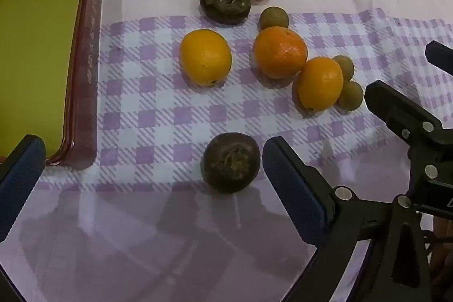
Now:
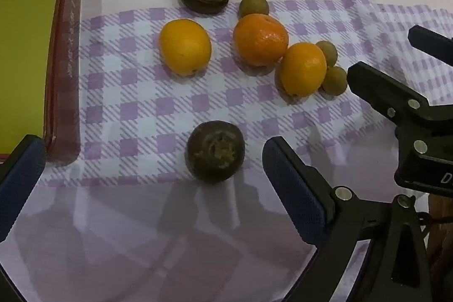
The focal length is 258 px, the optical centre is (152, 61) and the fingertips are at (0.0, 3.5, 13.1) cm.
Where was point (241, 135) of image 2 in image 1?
[256, 147]
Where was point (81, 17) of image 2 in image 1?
[101, 22]
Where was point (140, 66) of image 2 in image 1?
[160, 74]
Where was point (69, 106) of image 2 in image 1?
[87, 111]
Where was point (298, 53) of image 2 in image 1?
[315, 67]
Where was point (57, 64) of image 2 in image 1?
[77, 69]
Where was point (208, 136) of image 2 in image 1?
[225, 147]
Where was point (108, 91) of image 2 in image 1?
[127, 98]
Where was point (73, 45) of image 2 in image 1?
[93, 50]
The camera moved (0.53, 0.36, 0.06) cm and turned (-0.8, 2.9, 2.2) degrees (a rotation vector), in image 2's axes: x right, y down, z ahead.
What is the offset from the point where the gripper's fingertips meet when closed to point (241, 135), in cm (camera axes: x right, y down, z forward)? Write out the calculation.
Same point in image 1: (256, 147)
Lens distortion: too large to triangulate
Depth by eye ≈ 16.1 cm
Right of the camera ≈ 6.0 cm
Down from the camera ≈ 4.9 cm
Offset = (right, down, depth) - fingertips = (6.0, 4.9, 16.1) - (0.0, 3.5, 13.1) = (6.0, 1.4, 3.0) cm
Is that point where the fingertips would close? no
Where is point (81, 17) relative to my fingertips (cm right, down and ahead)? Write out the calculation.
Same point in image 1: (101, 22)
Lens distortion: small
Corrected for the turn = (101, 22) rotated by (0.8, -2.9, -2.2) degrees = (86, 20)
Disparity in x = 86 - 81 = 5 px, too small to triangulate
Depth by eye ≈ 22.7 cm
Right of the camera ≈ -6.5 cm
Down from the camera ≈ -4.1 cm
Offset = (right, down, depth) - fingertips = (-6.5, -4.1, 22.7) - (0.0, 3.5, 13.1) = (-6.5, -7.6, 9.6) cm
Is that point where the fingertips would close? no
